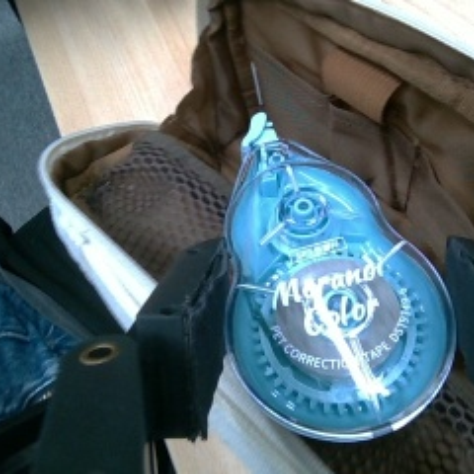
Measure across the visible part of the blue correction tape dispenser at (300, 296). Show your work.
Real size ≈ 4.1 cm
Opposite edges: (231, 354), (387, 224)
Apparent size = sqrt((387 - 231)^2 + (354 - 224)^2) = 203 px
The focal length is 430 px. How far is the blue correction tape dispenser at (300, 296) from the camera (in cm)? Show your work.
Distance from the camera = focal length * real size / apparent size = 430 * 4.1 / 203 = 8.7 cm
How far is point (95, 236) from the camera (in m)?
0.125
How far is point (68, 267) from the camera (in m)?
0.294
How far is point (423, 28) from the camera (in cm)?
10.4
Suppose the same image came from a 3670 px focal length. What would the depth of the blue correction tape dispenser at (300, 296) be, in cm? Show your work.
Distance from the camera = focal length * real size / apparent size = 3670 * 4.1 / 203 = 74.1 cm
